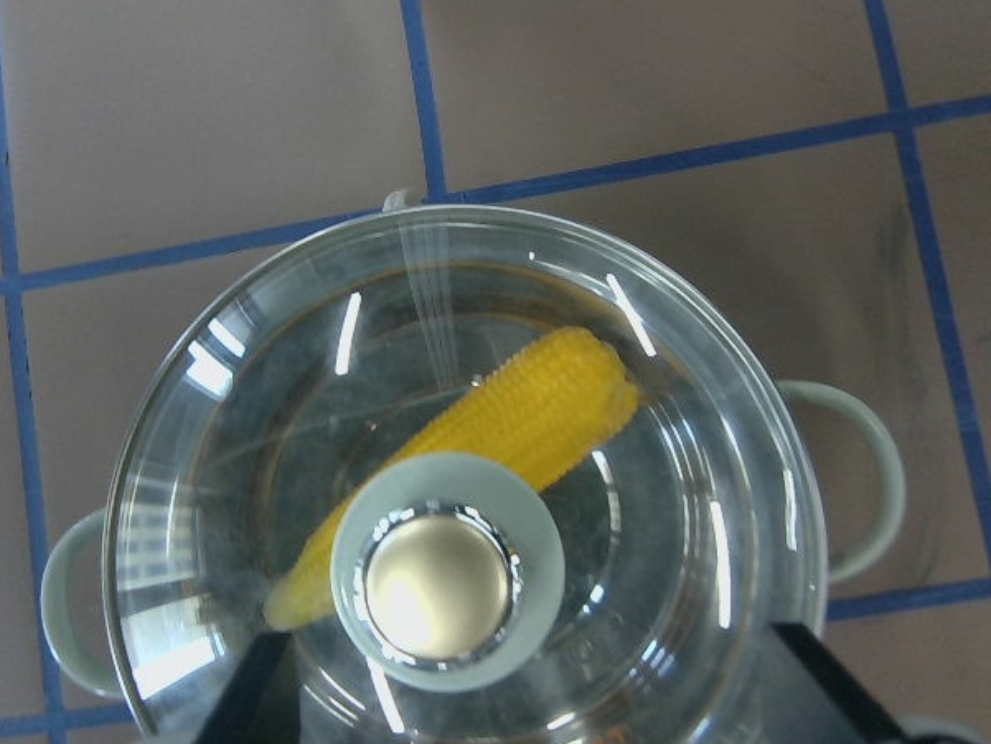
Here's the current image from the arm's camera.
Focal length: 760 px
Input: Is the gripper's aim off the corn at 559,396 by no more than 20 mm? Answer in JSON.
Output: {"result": false}
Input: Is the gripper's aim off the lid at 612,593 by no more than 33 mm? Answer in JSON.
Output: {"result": false}
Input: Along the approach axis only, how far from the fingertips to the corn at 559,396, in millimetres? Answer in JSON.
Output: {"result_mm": 138}
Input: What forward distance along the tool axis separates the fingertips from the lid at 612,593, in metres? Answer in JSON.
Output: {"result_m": 0.156}
